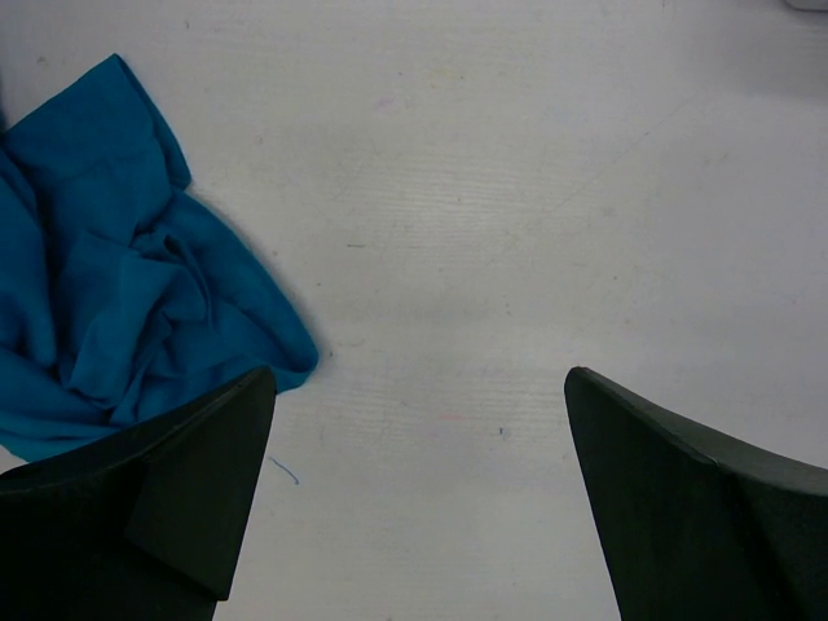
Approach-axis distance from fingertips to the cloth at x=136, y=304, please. Approx. 9.1 centimetres
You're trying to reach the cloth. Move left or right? Left
